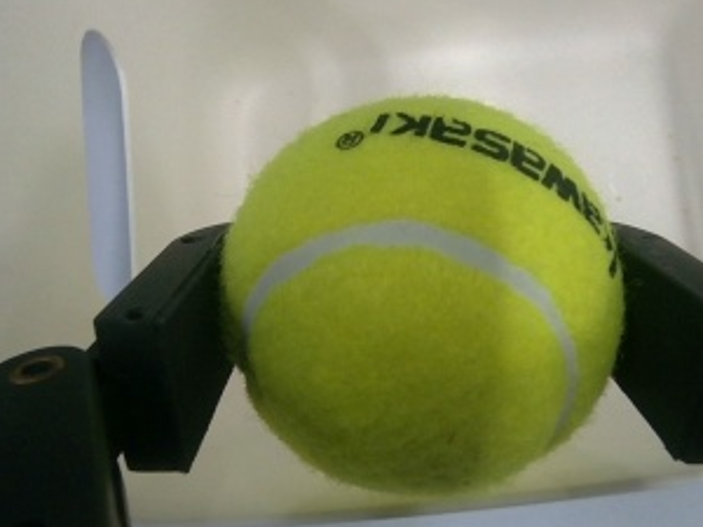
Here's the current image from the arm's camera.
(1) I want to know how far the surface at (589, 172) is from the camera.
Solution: 0.240m
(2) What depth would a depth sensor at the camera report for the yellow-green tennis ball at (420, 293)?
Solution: 0.068m
